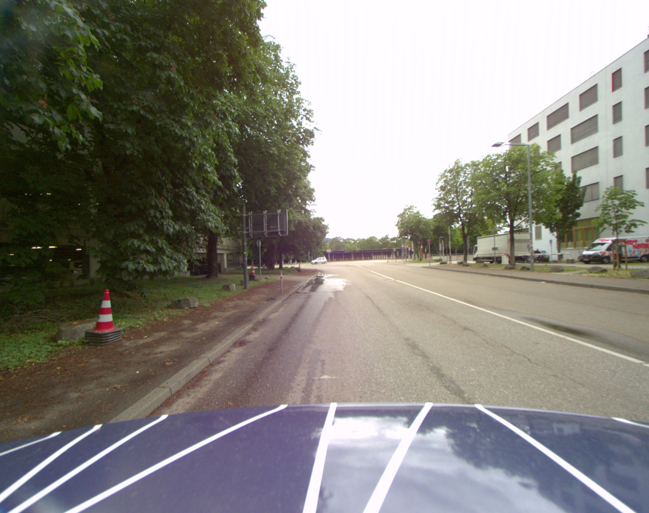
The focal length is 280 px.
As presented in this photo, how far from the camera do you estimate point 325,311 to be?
9046 mm

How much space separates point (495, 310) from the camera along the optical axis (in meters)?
7.99

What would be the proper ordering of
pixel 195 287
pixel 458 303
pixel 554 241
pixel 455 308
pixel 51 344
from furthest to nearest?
pixel 554 241
pixel 195 287
pixel 458 303
pixel 455 308
pixel 51 344

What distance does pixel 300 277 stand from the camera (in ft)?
86.1

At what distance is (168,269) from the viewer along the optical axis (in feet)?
23.9

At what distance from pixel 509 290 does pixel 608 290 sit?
309 centimetres

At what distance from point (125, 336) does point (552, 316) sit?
10.0 m

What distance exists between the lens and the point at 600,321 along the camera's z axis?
20.5 feet

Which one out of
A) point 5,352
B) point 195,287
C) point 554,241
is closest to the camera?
point 5,352

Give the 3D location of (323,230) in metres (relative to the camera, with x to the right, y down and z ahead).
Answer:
(0.00, -2.85, 31.58)

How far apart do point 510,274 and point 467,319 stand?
42.9 ft

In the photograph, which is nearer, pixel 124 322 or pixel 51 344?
pixel 51 344

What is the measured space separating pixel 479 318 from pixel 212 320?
23.2ft

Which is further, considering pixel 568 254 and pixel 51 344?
pixel 568 254

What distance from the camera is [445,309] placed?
27.8 feet

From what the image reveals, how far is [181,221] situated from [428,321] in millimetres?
7864

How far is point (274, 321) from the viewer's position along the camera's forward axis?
791 cm

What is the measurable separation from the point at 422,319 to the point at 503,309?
280cm

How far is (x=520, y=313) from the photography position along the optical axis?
24.7ft

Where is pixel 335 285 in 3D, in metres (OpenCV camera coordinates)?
(0.73, 1.85, 18.13)

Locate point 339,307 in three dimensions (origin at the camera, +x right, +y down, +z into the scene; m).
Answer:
(0.56, 1.76, 9.74)

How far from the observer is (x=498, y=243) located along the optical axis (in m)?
32.1

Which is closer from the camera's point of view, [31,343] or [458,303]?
[31,343]
